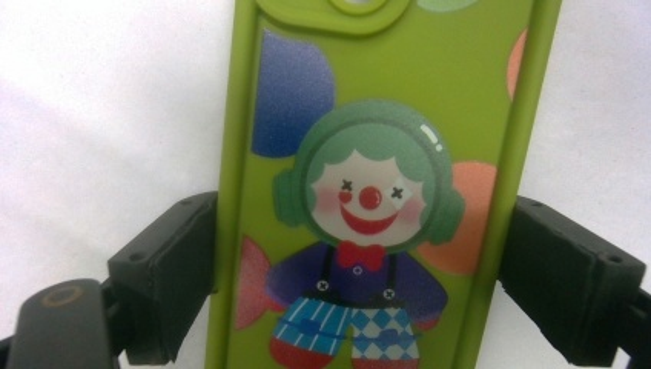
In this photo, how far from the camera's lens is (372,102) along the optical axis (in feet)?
0.246

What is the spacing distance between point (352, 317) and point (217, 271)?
35 mm

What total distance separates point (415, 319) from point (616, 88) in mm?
87

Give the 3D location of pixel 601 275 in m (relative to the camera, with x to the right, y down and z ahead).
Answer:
(0.049, 0.016, 0.058)

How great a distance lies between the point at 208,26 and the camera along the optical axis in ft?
0.304

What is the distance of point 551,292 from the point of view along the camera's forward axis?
6.8cm

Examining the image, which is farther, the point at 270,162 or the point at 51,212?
the point at 51,212

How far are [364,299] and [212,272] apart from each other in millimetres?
38

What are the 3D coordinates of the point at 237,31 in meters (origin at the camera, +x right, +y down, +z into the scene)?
(-0.020, -0.034, 0.074)

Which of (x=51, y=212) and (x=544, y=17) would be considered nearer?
(x=544, y=17)

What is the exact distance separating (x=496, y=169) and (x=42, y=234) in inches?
5.24

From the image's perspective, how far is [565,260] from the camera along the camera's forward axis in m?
0.065

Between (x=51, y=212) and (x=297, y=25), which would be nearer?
(x=297, y=25)

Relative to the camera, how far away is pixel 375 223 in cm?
7.8

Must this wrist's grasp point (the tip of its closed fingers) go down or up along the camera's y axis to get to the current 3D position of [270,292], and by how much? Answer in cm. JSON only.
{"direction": "down", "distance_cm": 2.0}

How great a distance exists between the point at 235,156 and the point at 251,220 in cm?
1.6

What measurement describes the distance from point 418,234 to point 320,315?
0.103 feet

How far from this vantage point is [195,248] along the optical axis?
0.073 metres

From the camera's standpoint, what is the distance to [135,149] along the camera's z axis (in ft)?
0.325

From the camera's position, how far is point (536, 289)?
72 mm

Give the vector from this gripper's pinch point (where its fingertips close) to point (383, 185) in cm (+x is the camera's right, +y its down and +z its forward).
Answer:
(0.4, -0.6, -3.5)

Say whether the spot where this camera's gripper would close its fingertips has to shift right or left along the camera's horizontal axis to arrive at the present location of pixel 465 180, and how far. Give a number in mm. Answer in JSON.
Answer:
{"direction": "right", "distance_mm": 24}

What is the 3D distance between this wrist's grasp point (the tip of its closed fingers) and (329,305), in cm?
3.9

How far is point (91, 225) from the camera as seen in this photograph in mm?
104

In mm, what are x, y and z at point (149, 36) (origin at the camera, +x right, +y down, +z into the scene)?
(-49, -42, 93)
